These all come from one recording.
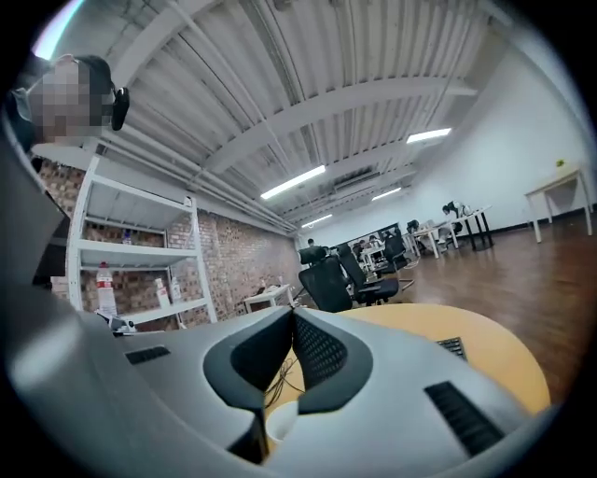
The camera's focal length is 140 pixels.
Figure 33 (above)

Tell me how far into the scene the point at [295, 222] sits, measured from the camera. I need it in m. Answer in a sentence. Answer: The camera is separated from the point at [295, 222] by 4.65 m.
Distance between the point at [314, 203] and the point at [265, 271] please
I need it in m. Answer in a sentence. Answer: The distance separating the point at [314, 203] and the point at [265, 271] is roughly 2.50 m.
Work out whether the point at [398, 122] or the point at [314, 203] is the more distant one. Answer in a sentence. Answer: Of the point at [398, 122] and the point at [314, 203], the camera is farther from the point at [314, 203].
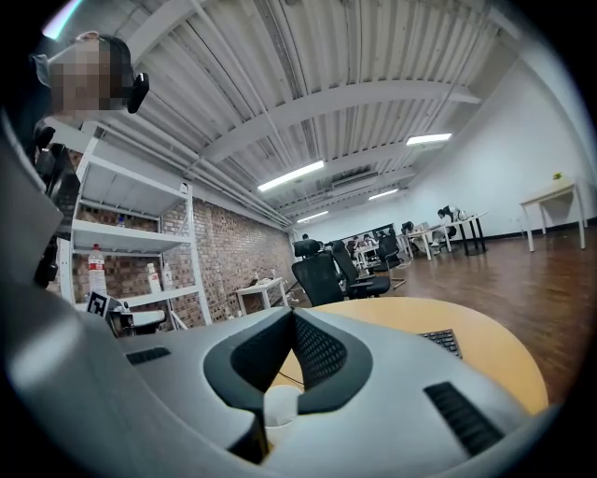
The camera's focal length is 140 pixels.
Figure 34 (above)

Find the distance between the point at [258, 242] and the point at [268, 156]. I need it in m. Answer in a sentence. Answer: The distance of the point at [258, 242] from the point at [268, 156] is about 1.97 m.
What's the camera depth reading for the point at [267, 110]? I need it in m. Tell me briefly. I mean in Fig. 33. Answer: The point at [267, 110] is at a depth of 1.36 m.
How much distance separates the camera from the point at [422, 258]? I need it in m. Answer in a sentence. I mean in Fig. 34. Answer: Seen from the camera, the point at [422, 258] lies at a depth of 3.10 m.
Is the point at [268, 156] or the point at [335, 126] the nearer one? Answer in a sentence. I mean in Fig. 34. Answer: Of the two, the point at [268, 156] and the point at [335, 126], the one nearest the camera is the point at [335, 126].
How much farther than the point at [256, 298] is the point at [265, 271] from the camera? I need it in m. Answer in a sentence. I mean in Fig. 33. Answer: The depth offset of the point at [265, 271] relative to the point at [256, 298] is 1.00 m.
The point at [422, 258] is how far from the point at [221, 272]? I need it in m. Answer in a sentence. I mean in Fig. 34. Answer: The distance of the point at [221, 272] from the point at [422, 258] is about 4.72 m.
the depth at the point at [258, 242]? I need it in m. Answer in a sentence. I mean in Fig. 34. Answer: The point at [258, 242] appears at a camera distance of 3.36 m.
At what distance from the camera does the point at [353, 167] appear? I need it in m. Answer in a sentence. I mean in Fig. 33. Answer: From where the picture was taken, the point at [353, 167] is about 2.77 m away.
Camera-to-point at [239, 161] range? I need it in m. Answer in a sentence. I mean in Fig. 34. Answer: The distance from the camera to the point at [239, 161] comes out to 2.21 m.
